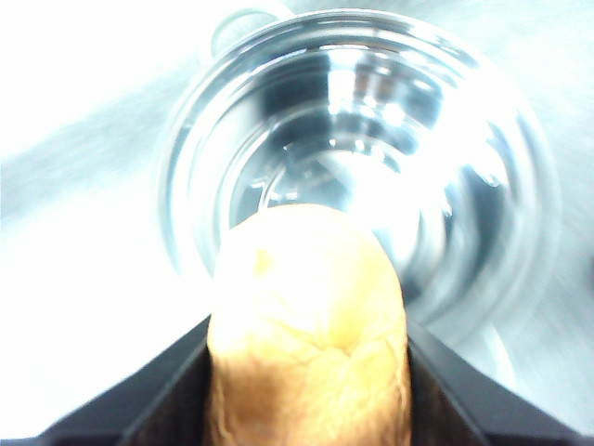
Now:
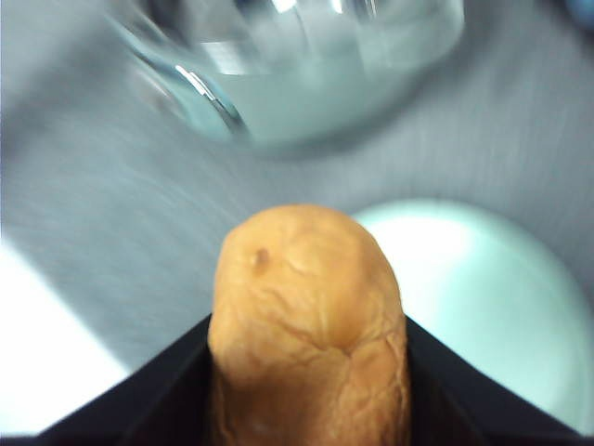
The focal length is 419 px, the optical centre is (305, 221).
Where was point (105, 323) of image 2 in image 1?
out of view
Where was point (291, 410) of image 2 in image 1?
moved
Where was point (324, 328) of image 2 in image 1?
moved
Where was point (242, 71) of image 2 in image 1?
hidden
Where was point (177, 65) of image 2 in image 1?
hidden
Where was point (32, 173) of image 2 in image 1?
[28, 256]
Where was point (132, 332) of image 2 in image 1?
out of view
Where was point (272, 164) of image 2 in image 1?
hidden
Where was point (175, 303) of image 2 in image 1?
out of view
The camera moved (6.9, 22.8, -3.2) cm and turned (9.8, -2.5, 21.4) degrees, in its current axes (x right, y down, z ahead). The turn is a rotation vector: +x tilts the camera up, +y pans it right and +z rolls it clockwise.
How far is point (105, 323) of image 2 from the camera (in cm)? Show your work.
Same point in image 1: out of view, so can't triangulate
Depth by eye ≈ 34.5 cm
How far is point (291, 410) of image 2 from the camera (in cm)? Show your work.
Same point in image 1: it moved, so can't triangulate
Depth by eye ≈ 8.0 cm
